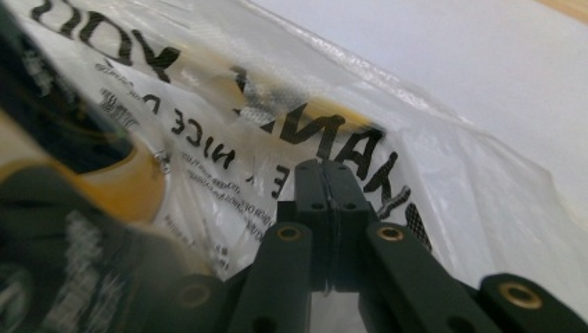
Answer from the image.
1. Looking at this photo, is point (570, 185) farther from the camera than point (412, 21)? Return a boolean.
False
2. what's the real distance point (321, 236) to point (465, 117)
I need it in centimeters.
13.3 centimeters.
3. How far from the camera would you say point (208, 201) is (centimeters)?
13.9 centimeters.
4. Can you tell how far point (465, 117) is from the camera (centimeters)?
16.7 centimeters.
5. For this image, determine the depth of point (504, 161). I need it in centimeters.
15.5 centimeters.
